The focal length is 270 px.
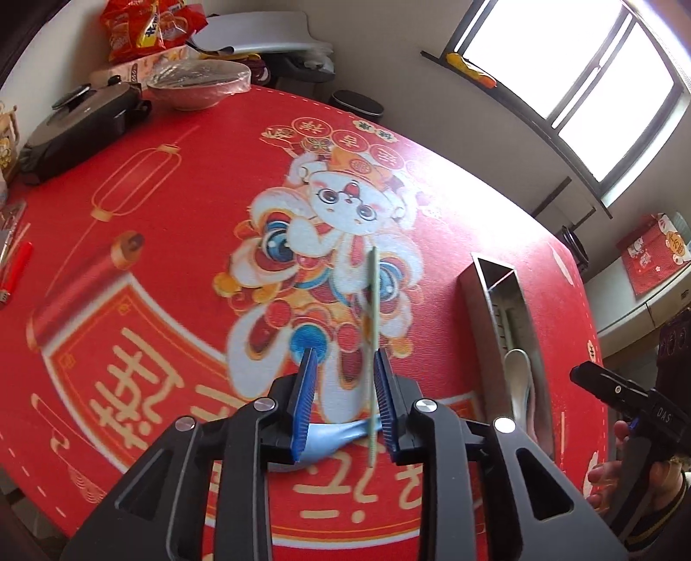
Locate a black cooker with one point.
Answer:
[81,128]

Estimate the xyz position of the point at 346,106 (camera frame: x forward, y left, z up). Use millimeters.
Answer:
(873, -11, 709)

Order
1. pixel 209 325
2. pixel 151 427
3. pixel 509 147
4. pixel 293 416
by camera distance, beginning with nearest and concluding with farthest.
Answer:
pixel 293 416 → pixel 151 427 → pixel 209 325 → pixel 509 147

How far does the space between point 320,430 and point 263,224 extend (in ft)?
0.679

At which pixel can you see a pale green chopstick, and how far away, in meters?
[374, 328], 0.249 meters

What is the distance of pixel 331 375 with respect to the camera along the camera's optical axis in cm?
21.4

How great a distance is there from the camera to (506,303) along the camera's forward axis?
0.331 metres

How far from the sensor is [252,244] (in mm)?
251

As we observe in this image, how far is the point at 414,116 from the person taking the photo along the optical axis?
103.8cm

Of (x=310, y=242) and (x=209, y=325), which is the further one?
(x=310, y=242)

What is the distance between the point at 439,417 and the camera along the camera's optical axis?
0.071 metres

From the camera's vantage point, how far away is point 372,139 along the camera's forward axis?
18.03 inches

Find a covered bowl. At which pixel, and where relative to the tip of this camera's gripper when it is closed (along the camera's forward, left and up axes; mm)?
[198, 85], offset (149, 226, 351)

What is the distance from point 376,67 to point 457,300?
1.137 metres

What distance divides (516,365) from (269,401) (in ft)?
0.984

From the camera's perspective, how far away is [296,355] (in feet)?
0.698

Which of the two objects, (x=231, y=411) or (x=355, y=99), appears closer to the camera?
(x=231, y=411)

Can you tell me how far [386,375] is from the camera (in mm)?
100

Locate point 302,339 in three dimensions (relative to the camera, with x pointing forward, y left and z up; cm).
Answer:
(22.1, 3.5, -4.4)

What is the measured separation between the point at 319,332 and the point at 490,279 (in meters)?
0.265

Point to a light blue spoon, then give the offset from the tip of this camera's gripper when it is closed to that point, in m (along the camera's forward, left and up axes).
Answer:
(337, 435), offset (0.047, 0.004, -0.077)
